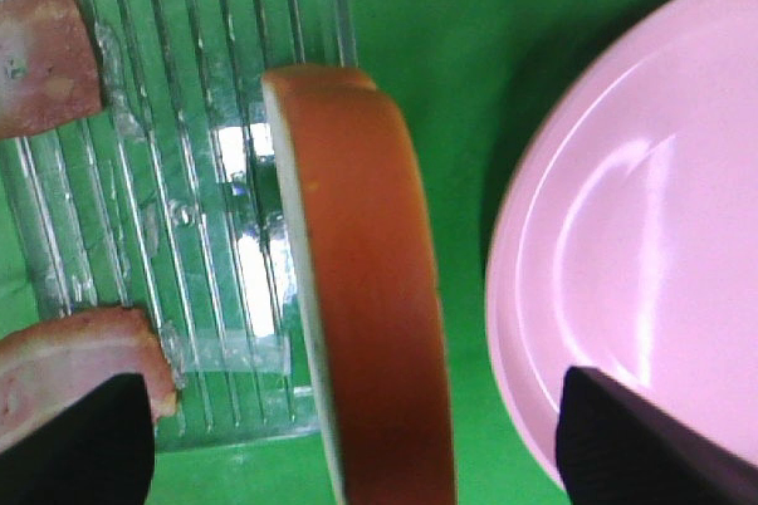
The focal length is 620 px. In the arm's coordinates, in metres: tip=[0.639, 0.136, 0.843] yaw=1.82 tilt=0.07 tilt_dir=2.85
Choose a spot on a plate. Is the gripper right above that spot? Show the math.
Plate: at (622, 271)
Going straight down, the gripper lands at: (352, 414)
Gap right in the image ≈ 0.103 m
Gap up in the image ≈ -0.006 m (measured in the arm's xy plane; from this camera angle, the point appears above the landing spot)
Image right, in the arm's axes = (cos(yaw), sin(yaw)) = (cos(1.82), sin(1.82)) = (-0.247, 0.969)
Image up, in the arm's axes = (-sin(yaw), cos(yaw)) = (-0.969, -0.247)
Move = gap right * image right + gap up * image up = 0.103 * (-0.247, 0.969) + (-0.006) * (-0.969, -0.247) = (-0.020, 0.101) m
Goal = tip + move = (0.639, 0.136) + (-0.020, 0.101) = (0.619, 0.237) m
Length of the move = sqrt((-0.020)^2 + 0.101^2) = 0.103 m
Lined up (within 0.02 m)? 0.103 >= 0.02, so no
